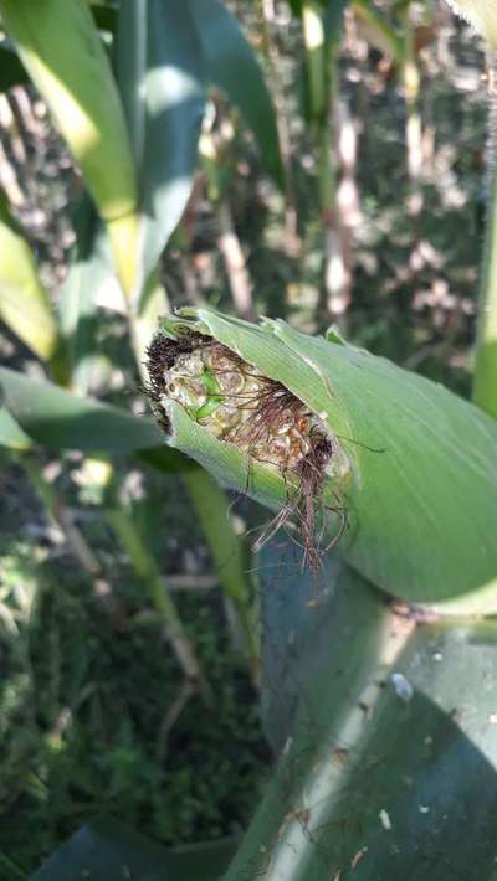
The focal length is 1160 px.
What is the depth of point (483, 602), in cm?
58.2
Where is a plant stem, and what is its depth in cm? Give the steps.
Position in the image: (226, 560)
Edges: (201, 470), (256, 679)
Apparent size = sqrt((256 - 201)**2 + (679 - 470)**2) = 216 px
Actual size ~ 16.0 cm
Depth = focal length * actual size / apparent size = 1160 * 16.0 / 216 = 85.9 cm
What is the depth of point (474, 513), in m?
0.551
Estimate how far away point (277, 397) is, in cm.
50.6
